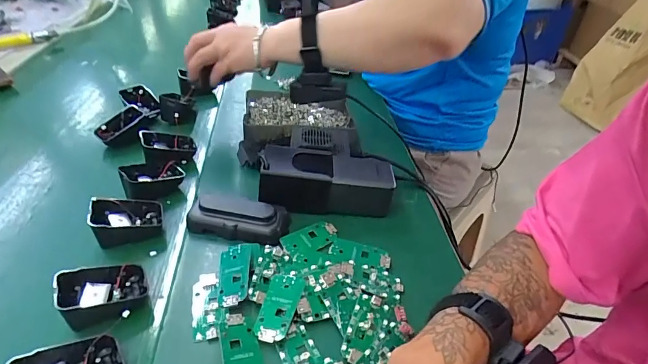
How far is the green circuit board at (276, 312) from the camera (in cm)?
35.0
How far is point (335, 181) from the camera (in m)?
0.444
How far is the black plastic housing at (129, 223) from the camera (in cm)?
41.8
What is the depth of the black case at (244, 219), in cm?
42.4
